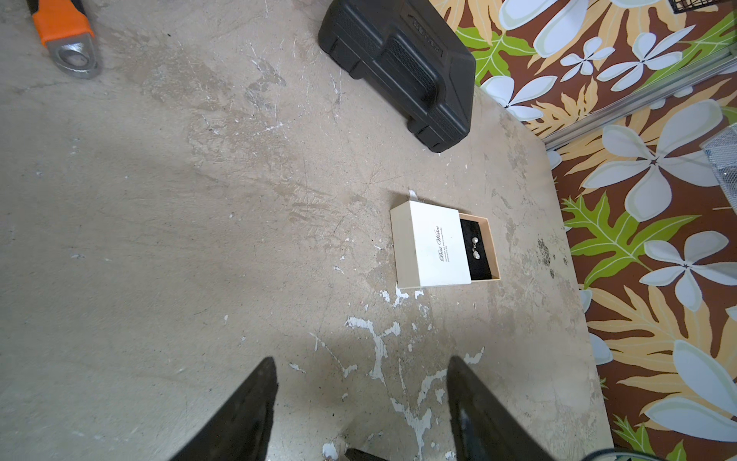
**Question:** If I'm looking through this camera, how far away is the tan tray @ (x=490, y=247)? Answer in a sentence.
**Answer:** It's 15.1 inches away.

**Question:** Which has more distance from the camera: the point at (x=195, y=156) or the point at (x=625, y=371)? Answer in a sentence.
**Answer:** The more distant is the point at (x=625, y=371).

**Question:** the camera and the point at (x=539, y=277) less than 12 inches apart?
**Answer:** nope

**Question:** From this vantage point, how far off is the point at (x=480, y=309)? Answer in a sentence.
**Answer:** It's about 14.9 inches away.

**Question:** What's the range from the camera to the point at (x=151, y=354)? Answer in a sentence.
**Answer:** The depth is 6.6 inches.

